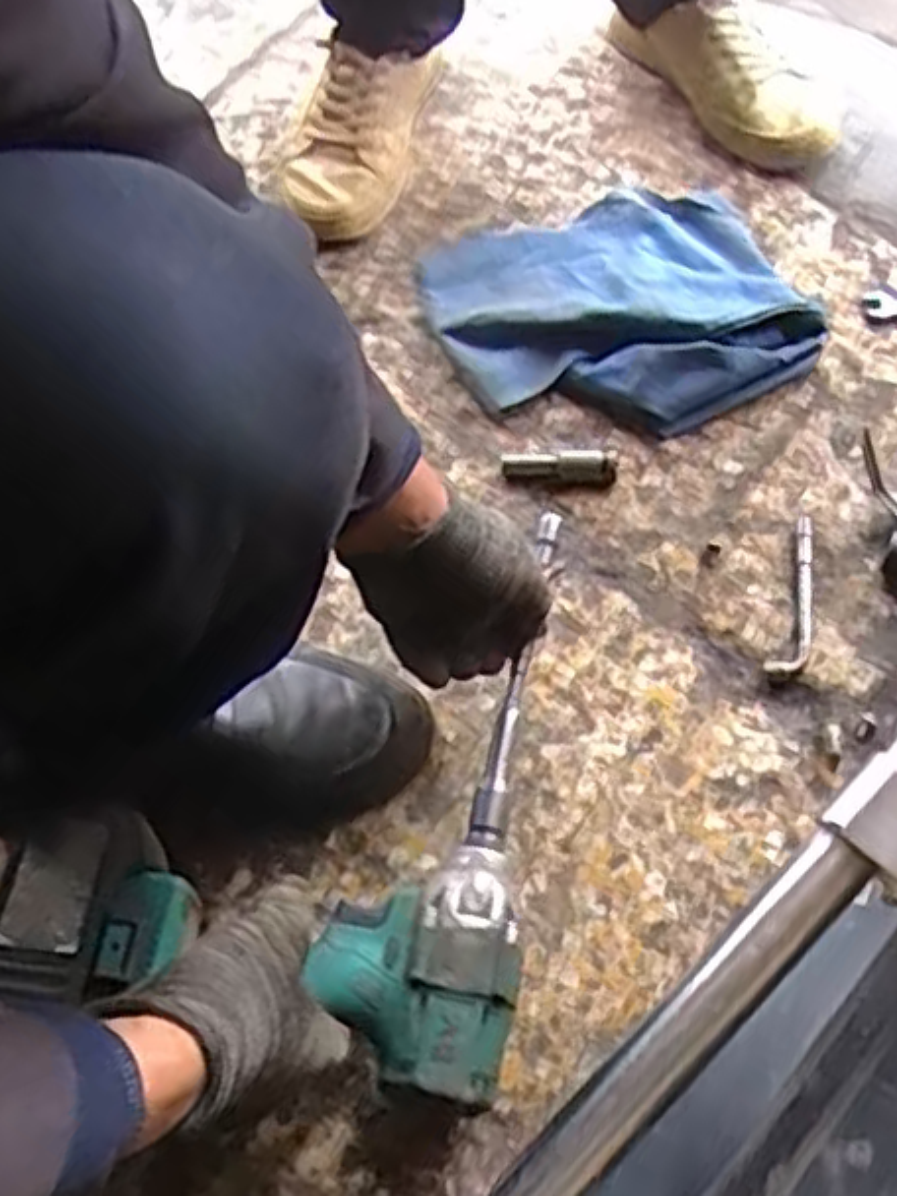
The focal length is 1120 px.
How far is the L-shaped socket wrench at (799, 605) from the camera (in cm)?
69.5
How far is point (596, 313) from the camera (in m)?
0.77
